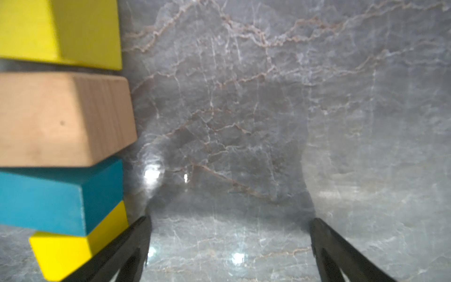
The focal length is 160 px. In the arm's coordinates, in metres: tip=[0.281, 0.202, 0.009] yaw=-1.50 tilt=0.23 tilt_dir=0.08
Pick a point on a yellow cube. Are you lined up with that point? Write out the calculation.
Yellow cube: at (58, 31)
Going straight down, the gripper lands at: (228, 225)
Gap right in the image: about -0.048 m
Gap up in the image: about 0.088 m
Image right, in the arm's axes = (cos(yaw), sin(yaw)) = (cos(-1.50), sin(-1.50)) = (0.071, -0.997)
Image up, in the arm's axes = (-sin(yaw), cos(yaw)) = (0.997, 0.071)
Move = gap right * image right + gap up * image up = -0.048 * (0.071, -0.997) + 0.088 * (0.997, 0.071) = (0.084, 0.054) m
New position = tip + move = (0.281, 0.202) + (0.084, 0.054) = (0.365, 0.256) m
Length of the move = sqrt(0.084^2 + 0.054^2) = 0.100 m
Lined up (within 0.02 m)? 0.100 >= 0.02, so no
